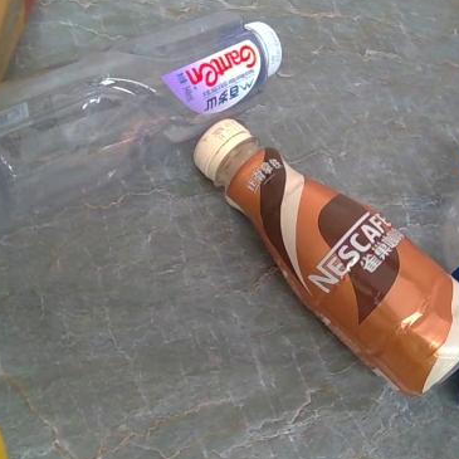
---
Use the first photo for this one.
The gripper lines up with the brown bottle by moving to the right.
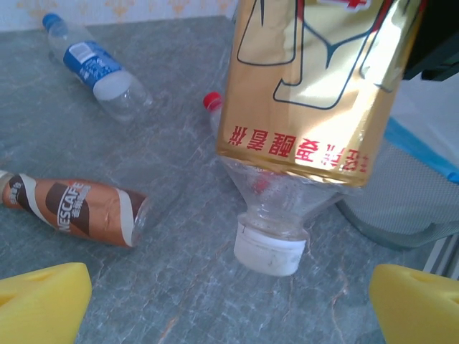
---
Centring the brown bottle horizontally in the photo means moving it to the right.
